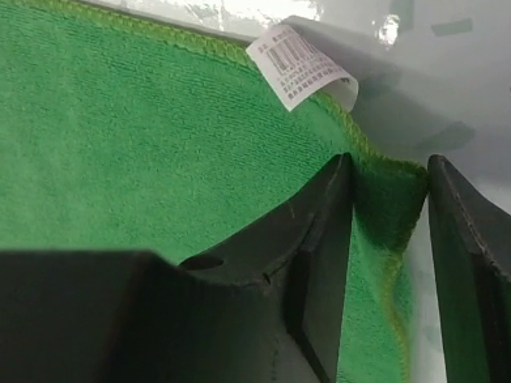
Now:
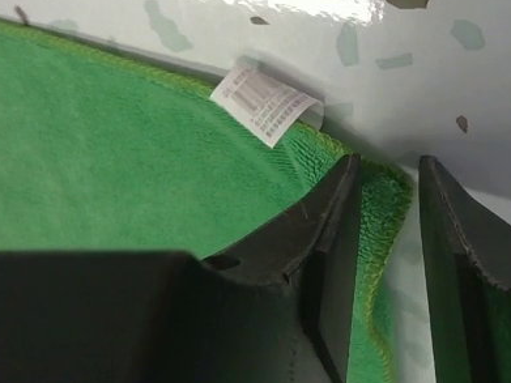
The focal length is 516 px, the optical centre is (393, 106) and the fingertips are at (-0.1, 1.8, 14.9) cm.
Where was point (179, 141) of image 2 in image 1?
[195, 117]
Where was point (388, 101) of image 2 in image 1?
[440, 69]
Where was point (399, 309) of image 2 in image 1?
[422, 292]
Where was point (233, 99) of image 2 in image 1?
[267, 56]
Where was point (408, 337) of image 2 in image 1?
[429, 322]
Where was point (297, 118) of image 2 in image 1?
[324, 86]
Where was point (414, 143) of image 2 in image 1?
[463, 113]
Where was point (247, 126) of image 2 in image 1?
[275, 88]
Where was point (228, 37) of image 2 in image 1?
[265, 0]
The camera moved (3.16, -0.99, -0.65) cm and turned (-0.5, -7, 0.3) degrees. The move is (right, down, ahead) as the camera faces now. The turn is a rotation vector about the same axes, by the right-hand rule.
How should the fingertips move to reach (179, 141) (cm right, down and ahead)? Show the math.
Same point in image 1: (195, 117)
Lens distortion: small
Without the rotation = (195, 117) rotated by (0.5, 7, -0.3) degrees = (264, 113)
Shift in x = 264 − 179 = 85 px
Pixels from centre = 264 − 393 = -129 px
Depth = (focal length × move right − pixels from centre × move ahead) ÷ shift = (516 × 3.16 − (-129) × (-0.65)) ÷ 85 = (1630.56 − 83.85) ÷ 85 = 1546.71 ÷ 85 = 18.2 cm
Right of the camera = (x − centre x) × depth ÷ focal length = (179 − 393) × 18.2 ÷ 516 = -7.5 cm
Down from the camera = (y − centre y) × depth ÷ focal length = (141 − 106) × 18.2 ÷ 516 = 1.2 cm
From the fingertips = (right, down, depth) − fingertips = (-7.5, 1.2, 18.2) − (-0.1, 1.8, 14.9) = (-7.4, -0.6, 3.3) cm
Would the fingertips close on that exact spot? no
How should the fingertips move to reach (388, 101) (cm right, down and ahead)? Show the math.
Same point in image 1: (440, 69)
Lens distortion: small
Without the rotation = (440, 69) rotated by (0.5, 7, -0.3) degrees = (504, 63)
Shift in x = 504 − 388 = 116 px
Pixels from centre = 504 − 393 = 111 px
Depth = (focal length × move right − pixels from centre × move ahead) ÷ shift = (516 × 3.16 − 111 × (-0.65)) ÷ 116 = (1630.56 − (-72.15)) ÷ 116 = 1702.71 ÷ 116 = 14.7 cm
Right of the camera = (x − centre x) × depth ÷ focal length = (388 − 393) × 14.7 ÷ 516 = -0.1 cm
Down from the camera = (y − centre y) × depth ÷ focal length = (101 − 106) × 14.7 ÷ 516 = -0.1 cm
From the fingertips = (right, down, depth) − fingertips = (-0.1, -0.1, 14.7) − (-0.1, 1.8, 14.9) = (0.0, -1.9, -0.2) cm
Would the fingertips close on that exact spot? maybe
